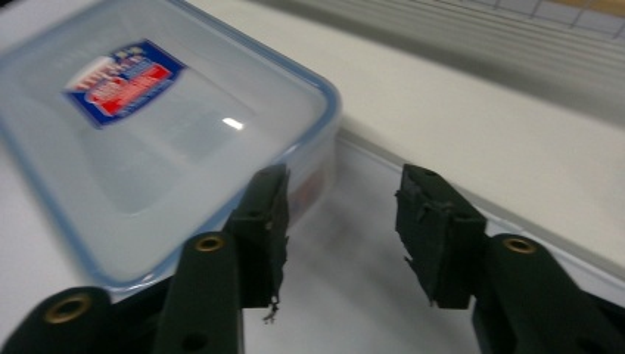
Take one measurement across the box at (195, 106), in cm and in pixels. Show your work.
Actual size ≈ 12.5 cm
Edges: (32, 185), (292, 61)
Size in pixels = √((292 − 32)² + (185 − 61)²) = 288 px
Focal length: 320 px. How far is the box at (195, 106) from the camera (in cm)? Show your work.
Distance = focal length × actual size / size in pixels = 320 × 12.5 / 288 = 13.9 cm
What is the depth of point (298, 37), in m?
0.251
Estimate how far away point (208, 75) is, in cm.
15.3
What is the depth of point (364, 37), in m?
0.240
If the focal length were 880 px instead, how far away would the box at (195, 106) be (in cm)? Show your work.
Distance = focal length × actual size / size in pixels = 880 × 12.5 / 288 = 38.2 cm
